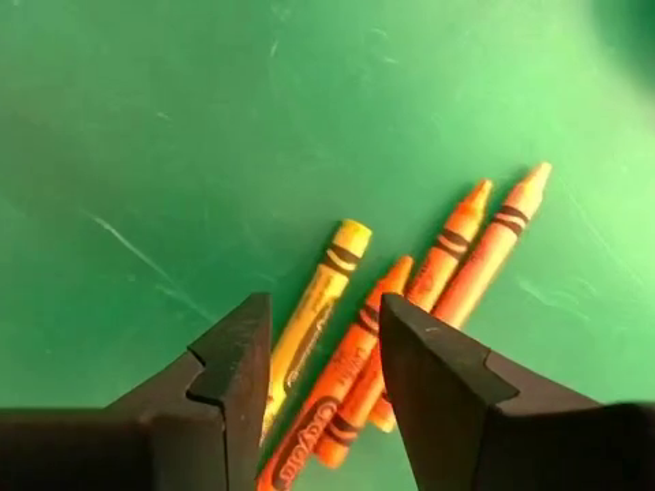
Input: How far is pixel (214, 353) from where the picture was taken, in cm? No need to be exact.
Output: Pixel (214, 353) sits about 7 centimetres away.
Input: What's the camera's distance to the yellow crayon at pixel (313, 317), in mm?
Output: I'd say 122 millimetres.
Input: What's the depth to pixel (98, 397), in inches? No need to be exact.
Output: 4 inches or so.
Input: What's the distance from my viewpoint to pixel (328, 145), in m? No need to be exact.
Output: About 0.12 metres from the camera.
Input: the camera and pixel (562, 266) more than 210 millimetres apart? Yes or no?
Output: No.
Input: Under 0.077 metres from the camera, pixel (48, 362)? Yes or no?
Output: No.
